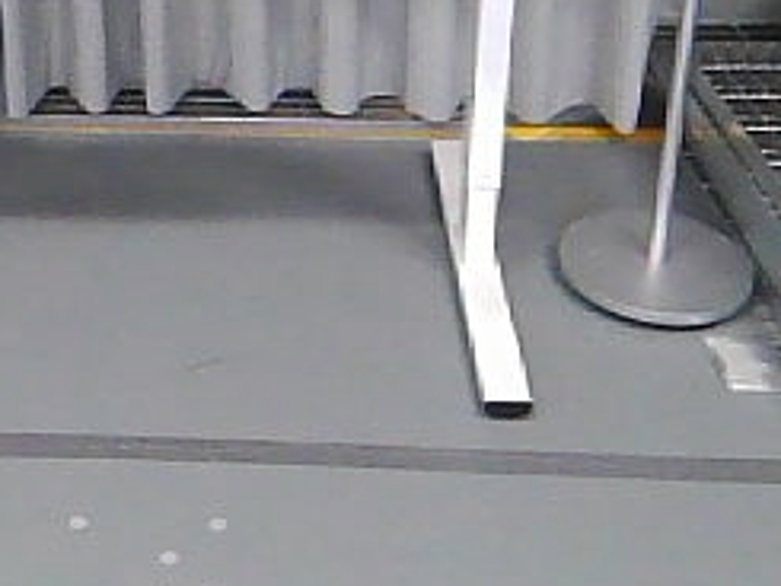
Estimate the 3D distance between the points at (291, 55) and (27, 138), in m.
0.47
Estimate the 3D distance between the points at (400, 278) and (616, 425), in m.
0.42
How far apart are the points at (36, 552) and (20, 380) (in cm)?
30.6
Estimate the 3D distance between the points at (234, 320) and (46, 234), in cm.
38.5
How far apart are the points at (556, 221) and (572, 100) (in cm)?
28.9
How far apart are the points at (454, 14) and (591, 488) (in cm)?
89.4
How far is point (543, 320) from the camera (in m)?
2.12
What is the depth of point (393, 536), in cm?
184.0
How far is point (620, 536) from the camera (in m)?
1.82
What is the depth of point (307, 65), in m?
2.67
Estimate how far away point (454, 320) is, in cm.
216.6
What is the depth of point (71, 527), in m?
1.84
